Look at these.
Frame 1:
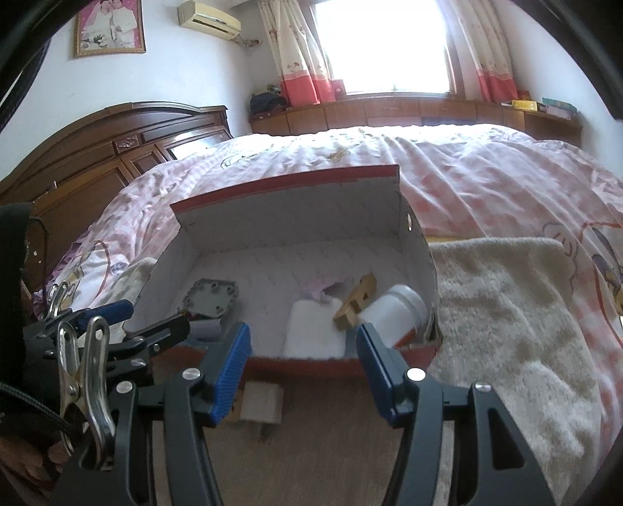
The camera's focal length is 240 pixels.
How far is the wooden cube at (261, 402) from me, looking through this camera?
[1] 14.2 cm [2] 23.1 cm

[1]

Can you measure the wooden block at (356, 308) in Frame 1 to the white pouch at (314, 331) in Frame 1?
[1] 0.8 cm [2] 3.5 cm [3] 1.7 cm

[2]

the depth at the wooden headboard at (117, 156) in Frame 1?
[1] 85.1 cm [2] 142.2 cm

[1]

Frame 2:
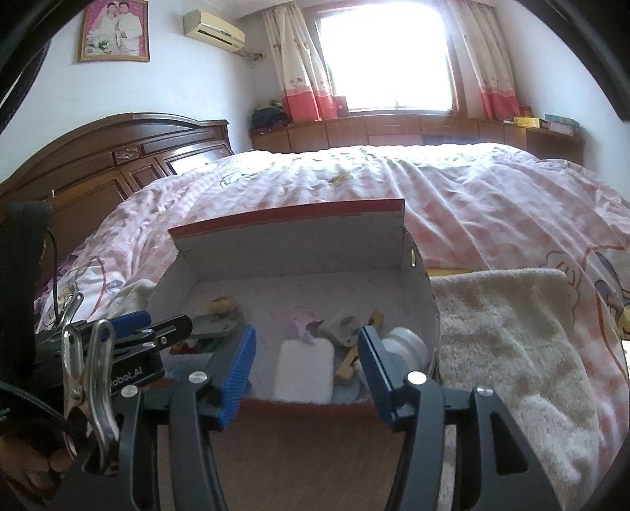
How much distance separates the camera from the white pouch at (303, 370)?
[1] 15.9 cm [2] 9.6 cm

[1]

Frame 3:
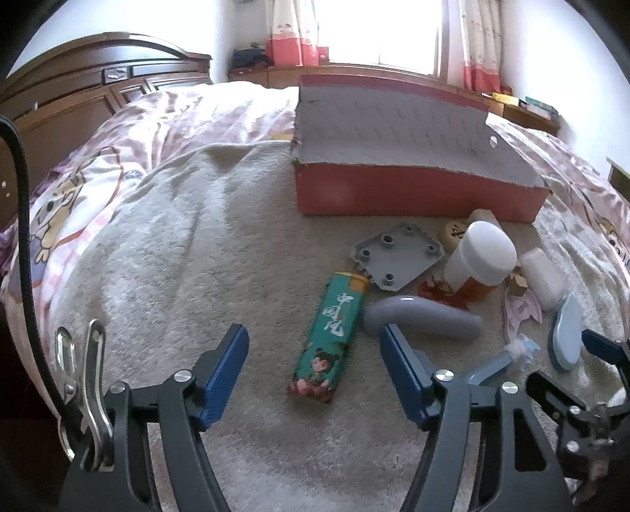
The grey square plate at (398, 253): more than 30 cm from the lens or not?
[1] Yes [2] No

[2]

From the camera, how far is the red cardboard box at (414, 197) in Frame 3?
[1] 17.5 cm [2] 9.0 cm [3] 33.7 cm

[1]

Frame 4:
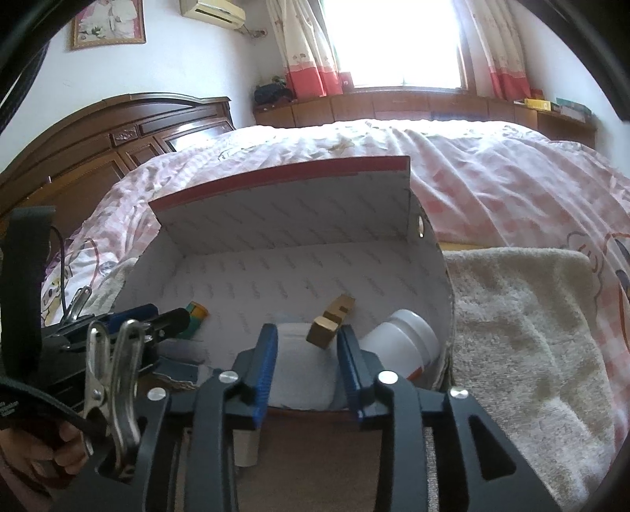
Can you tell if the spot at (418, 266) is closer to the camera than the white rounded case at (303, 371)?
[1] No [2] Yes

[1]

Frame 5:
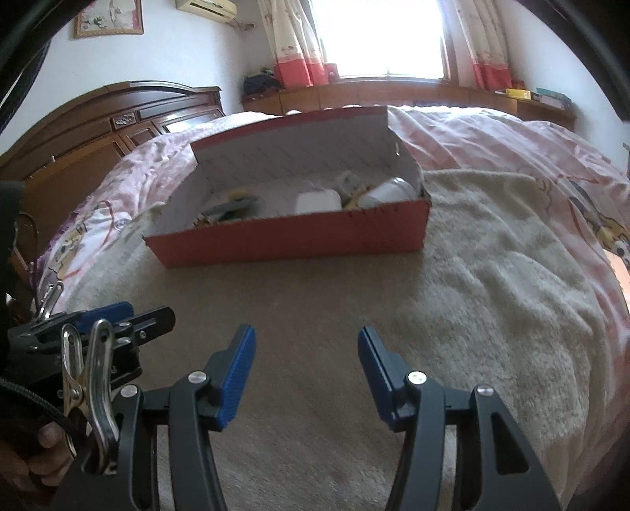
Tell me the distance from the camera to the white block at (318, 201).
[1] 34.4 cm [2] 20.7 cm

[2]

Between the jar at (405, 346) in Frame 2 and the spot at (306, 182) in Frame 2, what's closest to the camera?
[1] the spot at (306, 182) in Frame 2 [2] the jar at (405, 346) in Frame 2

[2]

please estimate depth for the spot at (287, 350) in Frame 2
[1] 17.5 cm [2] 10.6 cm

[1]

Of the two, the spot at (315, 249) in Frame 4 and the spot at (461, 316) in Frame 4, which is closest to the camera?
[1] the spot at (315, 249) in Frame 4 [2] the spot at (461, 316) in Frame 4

[2]

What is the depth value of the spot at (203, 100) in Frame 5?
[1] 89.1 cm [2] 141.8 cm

[2]

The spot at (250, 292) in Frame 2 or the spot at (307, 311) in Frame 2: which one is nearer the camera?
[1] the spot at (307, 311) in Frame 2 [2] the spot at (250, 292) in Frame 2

[1]

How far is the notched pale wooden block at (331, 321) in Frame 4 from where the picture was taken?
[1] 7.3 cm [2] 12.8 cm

[2]

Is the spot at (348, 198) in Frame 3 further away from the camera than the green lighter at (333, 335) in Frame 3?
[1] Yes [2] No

[1]

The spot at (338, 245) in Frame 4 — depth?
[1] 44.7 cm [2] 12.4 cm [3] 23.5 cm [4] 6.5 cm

[3]

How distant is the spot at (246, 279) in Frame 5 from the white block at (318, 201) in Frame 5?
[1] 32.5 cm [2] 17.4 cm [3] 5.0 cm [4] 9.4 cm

[4]

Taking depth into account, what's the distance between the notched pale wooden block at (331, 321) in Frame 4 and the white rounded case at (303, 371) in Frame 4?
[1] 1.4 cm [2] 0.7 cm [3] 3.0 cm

[3]

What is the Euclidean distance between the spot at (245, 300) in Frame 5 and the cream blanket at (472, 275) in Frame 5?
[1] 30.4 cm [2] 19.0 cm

[2]

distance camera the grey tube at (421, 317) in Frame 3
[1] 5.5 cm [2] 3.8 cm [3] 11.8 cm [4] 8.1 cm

[3]

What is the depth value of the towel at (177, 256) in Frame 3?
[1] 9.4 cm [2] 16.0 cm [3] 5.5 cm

[2]

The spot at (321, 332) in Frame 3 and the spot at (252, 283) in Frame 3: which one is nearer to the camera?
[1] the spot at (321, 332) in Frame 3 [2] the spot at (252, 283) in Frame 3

[1]

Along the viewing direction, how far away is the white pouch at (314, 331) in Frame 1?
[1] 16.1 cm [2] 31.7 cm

[1]

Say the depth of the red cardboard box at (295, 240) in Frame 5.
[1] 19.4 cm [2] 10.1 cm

[1]

